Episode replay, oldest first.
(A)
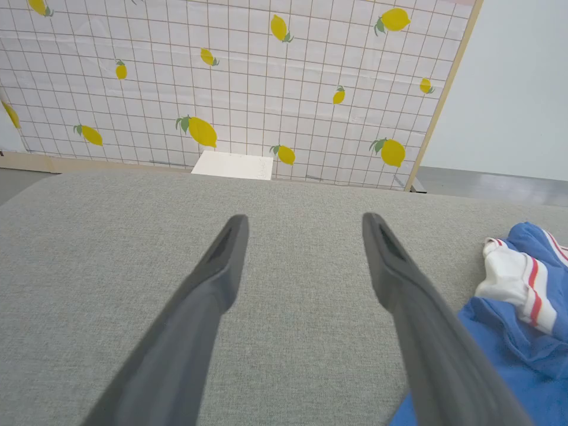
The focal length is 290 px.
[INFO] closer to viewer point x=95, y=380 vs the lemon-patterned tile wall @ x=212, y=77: Point x=95, y=380.
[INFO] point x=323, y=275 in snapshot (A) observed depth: 27.1 centimetres.
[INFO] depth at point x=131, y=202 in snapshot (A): 34.2 centimetres.
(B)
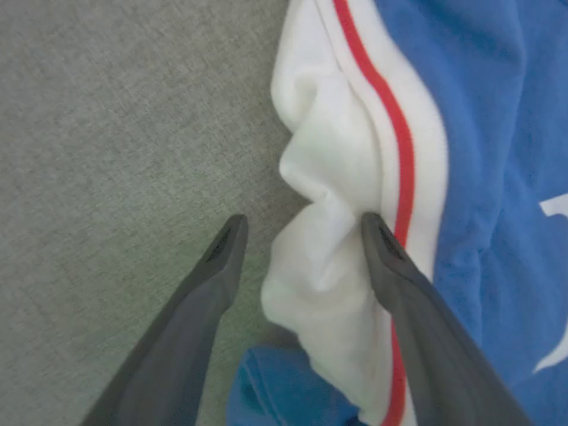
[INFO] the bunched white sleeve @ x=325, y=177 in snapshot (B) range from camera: 9.3 centimetres.
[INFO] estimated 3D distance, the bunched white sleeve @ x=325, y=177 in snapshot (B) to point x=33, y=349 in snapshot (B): 13.1 centimetres.
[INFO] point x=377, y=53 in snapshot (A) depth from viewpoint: 71.4 centimetres.
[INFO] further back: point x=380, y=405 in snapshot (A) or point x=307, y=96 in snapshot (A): Point x=307, y=96 in snapshot (A).
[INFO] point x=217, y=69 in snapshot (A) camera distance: 75.0 centimetres.
